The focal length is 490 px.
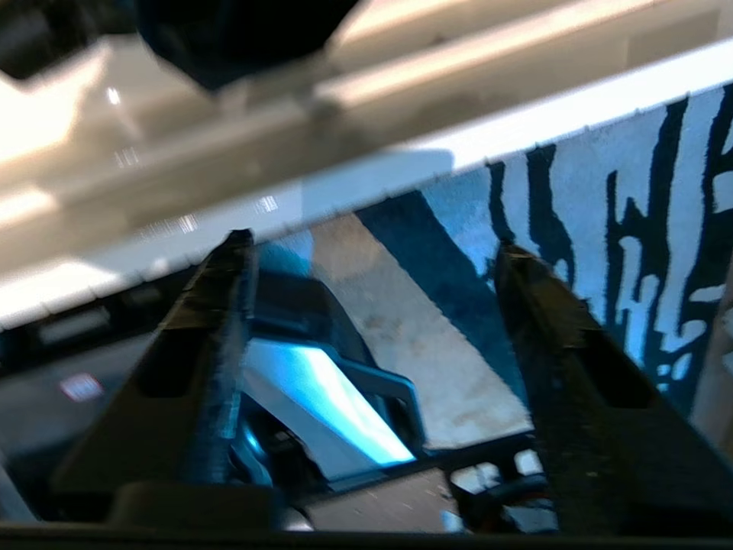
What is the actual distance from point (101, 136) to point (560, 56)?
224 mm

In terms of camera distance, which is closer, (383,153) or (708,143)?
(383,153)

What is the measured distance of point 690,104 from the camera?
67.2 cm

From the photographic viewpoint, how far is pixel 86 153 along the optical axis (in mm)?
242

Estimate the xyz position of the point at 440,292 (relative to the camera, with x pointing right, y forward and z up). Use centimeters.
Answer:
(10.8, 75.0, -2.7)

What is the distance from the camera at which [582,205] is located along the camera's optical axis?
2.396 ft

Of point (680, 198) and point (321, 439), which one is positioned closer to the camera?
point (321, 439)

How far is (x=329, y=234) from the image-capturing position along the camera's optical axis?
690mm

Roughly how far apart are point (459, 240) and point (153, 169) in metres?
0.529

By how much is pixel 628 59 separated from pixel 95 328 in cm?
44.1

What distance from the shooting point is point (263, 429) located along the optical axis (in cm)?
56.5

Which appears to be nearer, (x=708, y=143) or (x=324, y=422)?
(x=324, y=422)

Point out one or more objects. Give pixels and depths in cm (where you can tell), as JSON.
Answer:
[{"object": "patterned rug", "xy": [603, 198], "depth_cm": 72.6}, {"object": "umbrella", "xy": [237, 30]}]

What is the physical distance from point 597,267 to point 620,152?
7.26 inches

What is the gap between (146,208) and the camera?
20.0 cm

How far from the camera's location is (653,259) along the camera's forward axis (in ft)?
2.611

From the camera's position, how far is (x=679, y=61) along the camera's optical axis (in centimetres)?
18.7

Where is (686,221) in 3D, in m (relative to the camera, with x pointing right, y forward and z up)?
(0.482, 0.772, 0.081)
